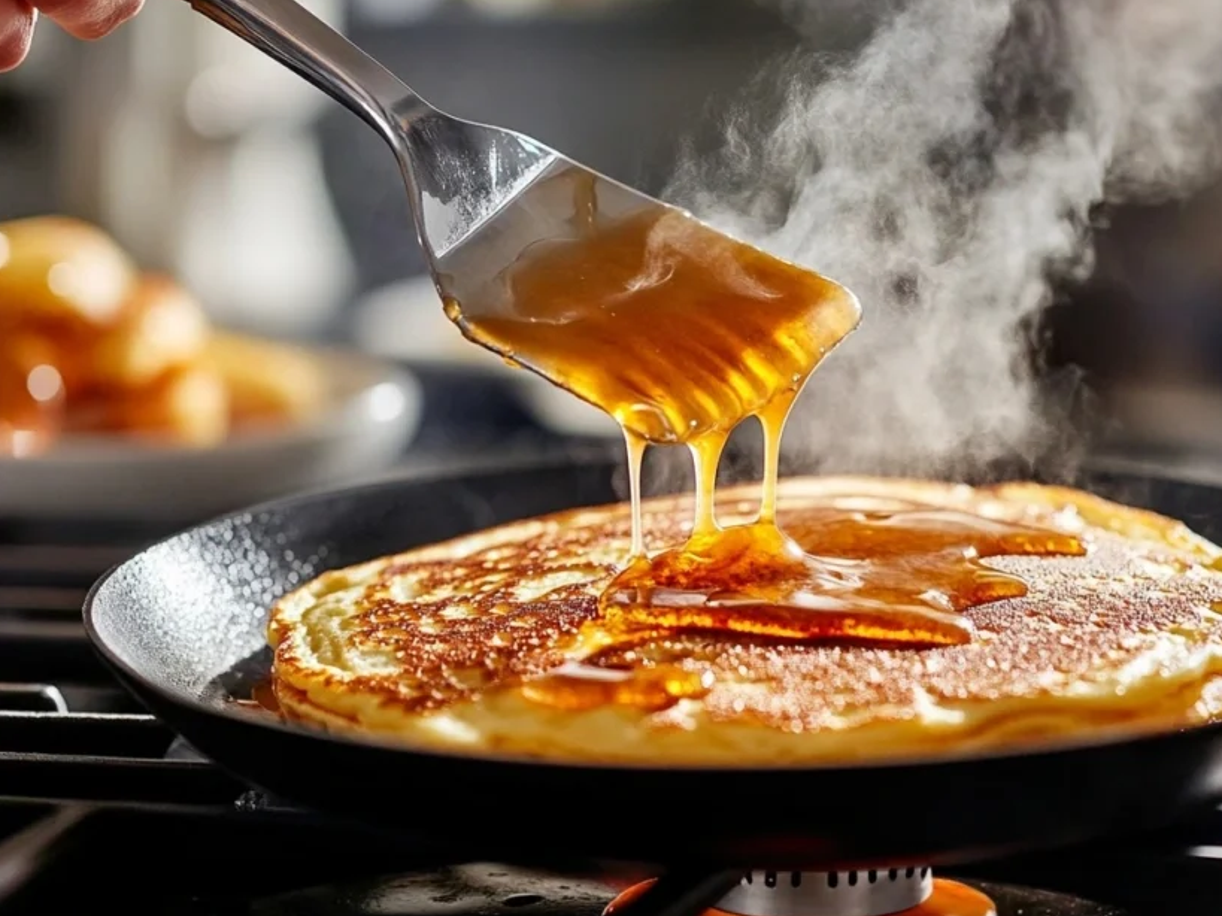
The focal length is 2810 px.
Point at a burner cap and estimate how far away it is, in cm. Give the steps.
Position in the image: (828, 892)
Edge pixels: (716, 904), (931, 888)
Apparent size = sqrt((931 - 716)^2 + (904 - 888)^2) = 216 px
True size ≈ 4.6 cm
Distance from the camera = focal length * true size / apparent size = 2810 * 4.6 / 216 = 59.8 cm
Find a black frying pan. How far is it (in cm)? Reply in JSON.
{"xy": [739, 816], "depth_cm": 52.7}
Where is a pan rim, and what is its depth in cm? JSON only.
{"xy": [766, 770], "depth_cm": 52.0}
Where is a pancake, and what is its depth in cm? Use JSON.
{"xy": [764, 691], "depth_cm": 58.8}
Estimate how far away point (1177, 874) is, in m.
0.595
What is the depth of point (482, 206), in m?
0.702
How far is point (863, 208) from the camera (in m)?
0.889
